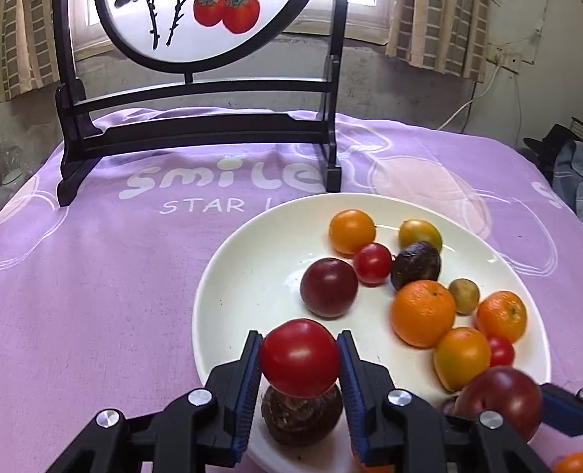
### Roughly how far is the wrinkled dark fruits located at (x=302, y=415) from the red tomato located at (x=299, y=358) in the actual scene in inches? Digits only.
2.2

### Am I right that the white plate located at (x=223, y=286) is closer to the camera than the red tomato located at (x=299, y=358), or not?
no

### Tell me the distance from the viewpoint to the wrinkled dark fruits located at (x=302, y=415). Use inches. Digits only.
5.2

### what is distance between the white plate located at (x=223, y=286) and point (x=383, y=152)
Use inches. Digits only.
12.2

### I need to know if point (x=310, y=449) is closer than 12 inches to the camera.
yes

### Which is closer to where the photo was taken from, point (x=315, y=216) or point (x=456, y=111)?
point (x=315, y=216)

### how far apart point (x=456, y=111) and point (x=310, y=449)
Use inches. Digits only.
45.3

